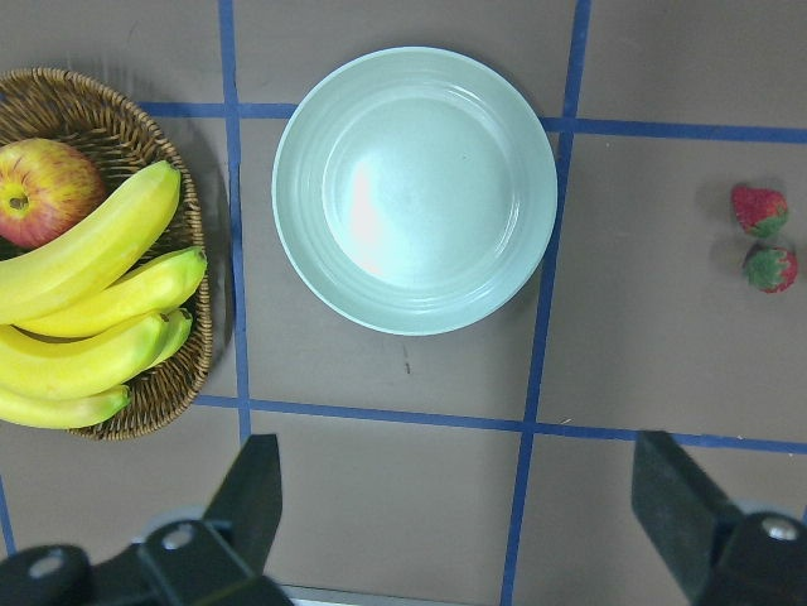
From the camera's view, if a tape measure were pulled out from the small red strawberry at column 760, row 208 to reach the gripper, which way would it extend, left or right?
left

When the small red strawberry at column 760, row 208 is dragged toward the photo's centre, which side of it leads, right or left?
left

